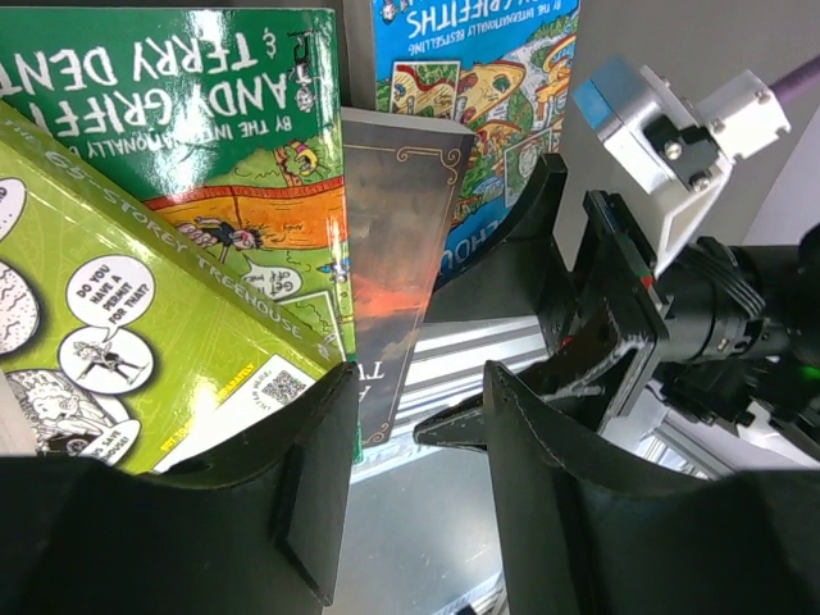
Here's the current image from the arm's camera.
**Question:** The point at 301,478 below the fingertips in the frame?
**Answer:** Yes.

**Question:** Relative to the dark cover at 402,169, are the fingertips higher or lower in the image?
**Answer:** Lower.

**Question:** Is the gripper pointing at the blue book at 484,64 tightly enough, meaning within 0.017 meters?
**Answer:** No.

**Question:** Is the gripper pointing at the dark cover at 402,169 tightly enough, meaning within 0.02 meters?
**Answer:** Yes.

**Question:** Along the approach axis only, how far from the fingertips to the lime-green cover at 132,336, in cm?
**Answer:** Approximately 1.3 centimeters.

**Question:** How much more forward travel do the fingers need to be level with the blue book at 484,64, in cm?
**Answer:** Approximately 16.3 centimeters.

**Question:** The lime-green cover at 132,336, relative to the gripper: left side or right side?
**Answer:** Left.

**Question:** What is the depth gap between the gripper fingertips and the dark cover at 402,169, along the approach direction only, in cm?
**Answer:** Approximately 10.5 centimeters.

